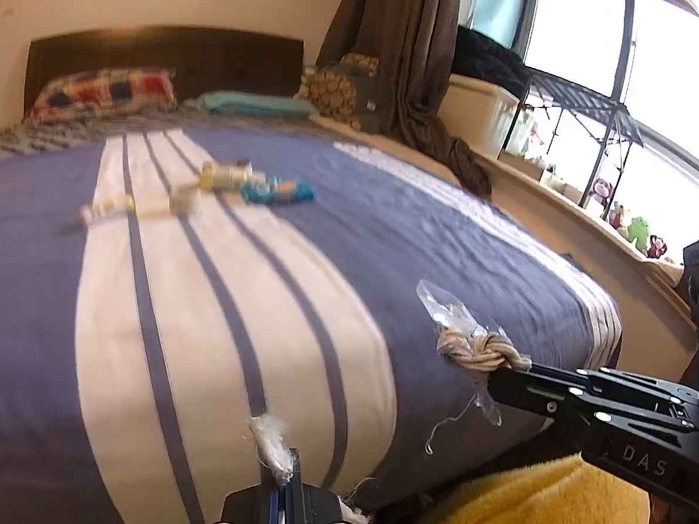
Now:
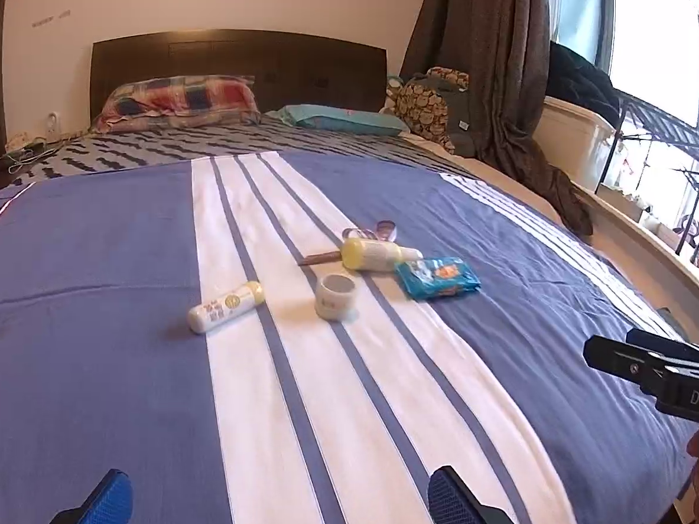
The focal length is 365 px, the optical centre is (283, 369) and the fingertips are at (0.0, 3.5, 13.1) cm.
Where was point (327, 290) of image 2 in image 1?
[175, 195]
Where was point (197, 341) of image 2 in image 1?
[81, 233]
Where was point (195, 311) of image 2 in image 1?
[81, 210]
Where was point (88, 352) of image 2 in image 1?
[6, 247]
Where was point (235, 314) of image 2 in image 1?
[109, 214]
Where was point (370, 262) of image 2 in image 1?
[219, 182]
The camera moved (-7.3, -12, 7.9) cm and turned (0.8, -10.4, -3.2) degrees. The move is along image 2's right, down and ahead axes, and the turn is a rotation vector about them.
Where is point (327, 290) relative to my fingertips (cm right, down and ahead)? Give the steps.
Match in image 1: (175, 195)
Lens distortion: too large to triangulate
Estimated depth ≈ 27.4 cm
Right of the camera ≈ 3.4 cm
Down from the camera ≈ -6.1 cm
From the fingertips = (right, down, depth) - fingertips = (3.4, -6.1, 27.4) - (0.0, 3.5, 13.1) = (3.4, -9.6, 14.3) cm
Is that point where the fingertips would close? no
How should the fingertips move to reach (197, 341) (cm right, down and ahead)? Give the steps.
Match in image 1: (81, 233)
Lens distortion: too large to triangulate
Estimated depth ≈ 25.6 cm
Right of the camera = (x - centre x) · depth / focal length = (197 - 283) · 25.6 / 365 = -6.0 cm
Down from the camera = (y - centre y) · depth / focal length = (341 - 369) · 25.6 / 365 = -2.0 cm
From the fingertips = (right, down, depth) - fingertips = (-6.0, -2.0, 25.6) - (0.0, 3.5, 13.1) = (-6.0, -5.5, 12.5) cm
Is that point where the fingertips would close? no
